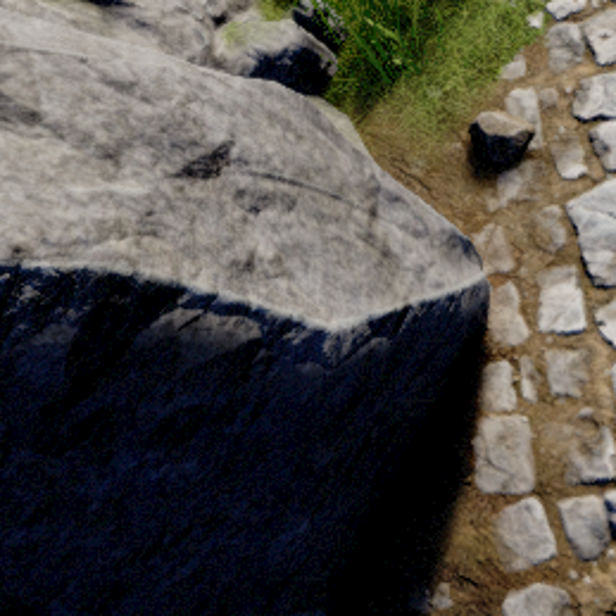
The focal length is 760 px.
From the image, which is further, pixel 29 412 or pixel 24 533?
pixel 24 533

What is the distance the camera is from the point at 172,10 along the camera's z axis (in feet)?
12.7

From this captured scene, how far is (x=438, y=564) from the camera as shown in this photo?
331 cm

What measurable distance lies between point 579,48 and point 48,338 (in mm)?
3093

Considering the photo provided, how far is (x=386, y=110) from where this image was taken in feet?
13.4

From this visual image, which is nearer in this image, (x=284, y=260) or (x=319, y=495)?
(x=284, y=260)

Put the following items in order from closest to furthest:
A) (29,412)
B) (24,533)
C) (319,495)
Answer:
(29,412), (24,533), (319,495)

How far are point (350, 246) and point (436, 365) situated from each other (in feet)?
2.60

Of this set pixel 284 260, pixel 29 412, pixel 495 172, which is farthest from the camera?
pixel 495 172

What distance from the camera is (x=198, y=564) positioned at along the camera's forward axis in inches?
95.4

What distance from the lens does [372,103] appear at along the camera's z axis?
4.13 meters

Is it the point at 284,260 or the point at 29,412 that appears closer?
the point at 29,412

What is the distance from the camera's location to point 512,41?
390 cm

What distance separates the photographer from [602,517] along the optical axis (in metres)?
3.03

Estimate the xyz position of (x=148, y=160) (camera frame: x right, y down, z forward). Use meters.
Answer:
(-0.38, -0.37, 1.95)

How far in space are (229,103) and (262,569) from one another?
156cm

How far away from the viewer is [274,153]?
7.46 ft

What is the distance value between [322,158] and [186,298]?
0.79 m

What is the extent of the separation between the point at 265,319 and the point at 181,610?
3.50 feet

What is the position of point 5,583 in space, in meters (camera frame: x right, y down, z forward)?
(-0.70, 0.65, 1.98)

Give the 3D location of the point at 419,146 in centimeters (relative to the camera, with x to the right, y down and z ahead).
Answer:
(60, -85, 392)

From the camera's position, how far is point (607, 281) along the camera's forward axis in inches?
128

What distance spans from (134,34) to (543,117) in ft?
6.65
